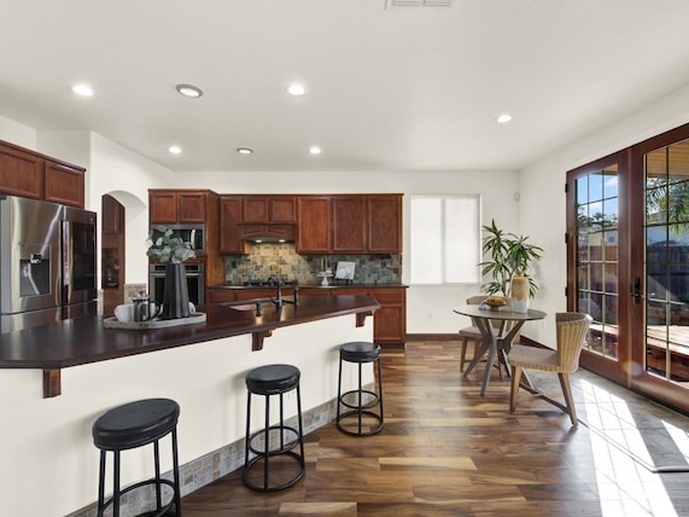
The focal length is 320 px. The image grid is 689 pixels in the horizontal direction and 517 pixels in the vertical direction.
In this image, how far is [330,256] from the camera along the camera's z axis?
5.16 meters

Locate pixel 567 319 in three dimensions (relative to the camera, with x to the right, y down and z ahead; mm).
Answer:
(2089, 571, 2918)

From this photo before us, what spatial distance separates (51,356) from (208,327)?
0.68 meters

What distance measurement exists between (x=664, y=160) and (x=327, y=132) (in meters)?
3.19

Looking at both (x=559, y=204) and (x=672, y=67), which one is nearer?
(x=672, y=67)

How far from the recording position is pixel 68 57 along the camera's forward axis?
7.29ft

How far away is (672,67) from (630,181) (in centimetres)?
109

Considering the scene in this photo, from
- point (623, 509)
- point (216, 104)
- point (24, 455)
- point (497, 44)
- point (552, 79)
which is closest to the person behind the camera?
point (24, 455)

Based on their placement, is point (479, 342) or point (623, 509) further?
point (479, 342)

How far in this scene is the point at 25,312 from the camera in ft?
8.49

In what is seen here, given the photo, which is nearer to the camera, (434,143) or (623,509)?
(623,509)

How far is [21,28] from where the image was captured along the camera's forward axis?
1.95 meters

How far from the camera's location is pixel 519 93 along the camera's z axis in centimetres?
267

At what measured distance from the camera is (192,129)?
3.50 meters

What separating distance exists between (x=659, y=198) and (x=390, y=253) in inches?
120

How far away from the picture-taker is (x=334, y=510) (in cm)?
169

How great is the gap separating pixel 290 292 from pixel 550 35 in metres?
3.90

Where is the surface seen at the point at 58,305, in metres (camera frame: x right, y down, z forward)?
(-2.52, 0.41, 2.84)

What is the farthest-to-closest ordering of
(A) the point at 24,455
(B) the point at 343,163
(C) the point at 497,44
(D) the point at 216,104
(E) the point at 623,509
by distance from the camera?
1. (B) the point at 343,163
2. (D) the point at 216,104
3. (C) the point at 497,44
4. (E) the point at 623,509
5. (A) the point at 24,455

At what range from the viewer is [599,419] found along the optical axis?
2.56 metres

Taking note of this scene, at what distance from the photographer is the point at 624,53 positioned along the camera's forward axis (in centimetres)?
213

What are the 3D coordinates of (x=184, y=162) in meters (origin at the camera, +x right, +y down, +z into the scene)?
(-2.35, -1.41, 4.68)

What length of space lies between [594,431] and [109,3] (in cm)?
425
